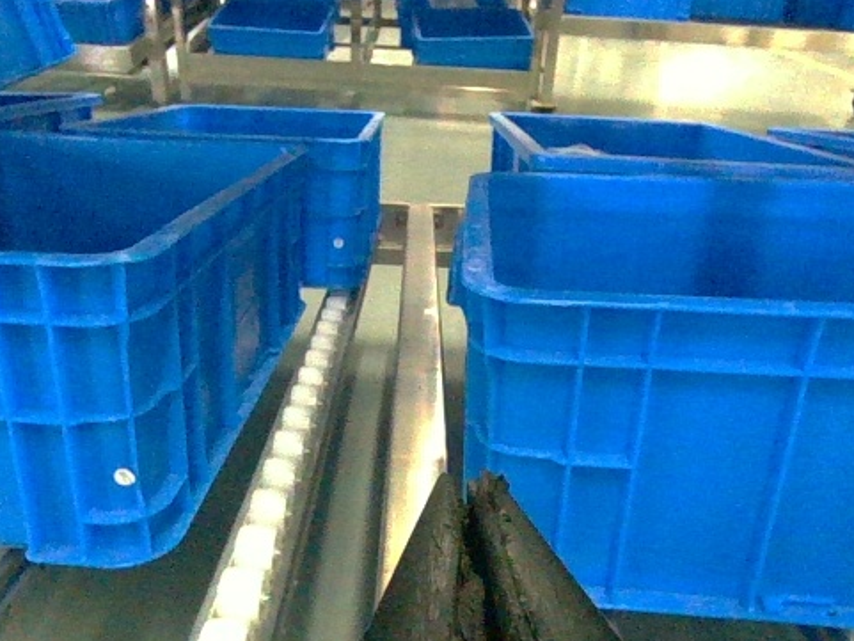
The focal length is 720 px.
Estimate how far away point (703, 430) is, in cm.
30.2
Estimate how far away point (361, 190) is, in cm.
77.1
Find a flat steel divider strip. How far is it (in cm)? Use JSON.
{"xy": [414, 414], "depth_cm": 50.7}
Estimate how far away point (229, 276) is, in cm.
44.4
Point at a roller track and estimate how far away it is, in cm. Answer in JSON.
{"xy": [279, 485], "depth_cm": 45.4}
